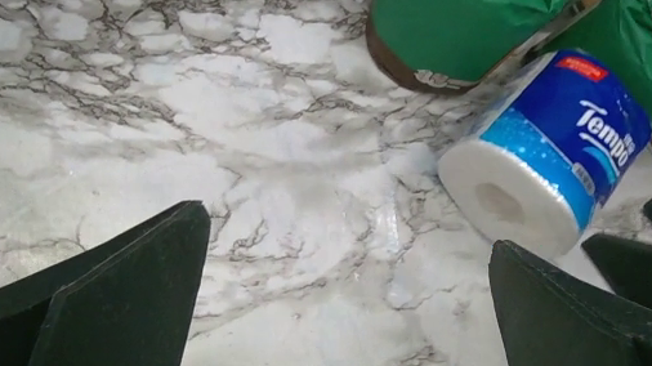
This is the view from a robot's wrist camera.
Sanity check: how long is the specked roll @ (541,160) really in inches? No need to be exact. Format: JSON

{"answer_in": 6}

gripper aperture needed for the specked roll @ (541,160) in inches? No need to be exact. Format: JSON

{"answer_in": 4}

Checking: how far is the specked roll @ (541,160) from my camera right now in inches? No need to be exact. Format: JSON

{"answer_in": 12}

